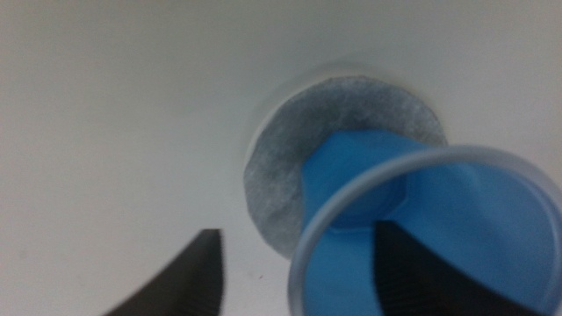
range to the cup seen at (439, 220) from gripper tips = 87 mm.
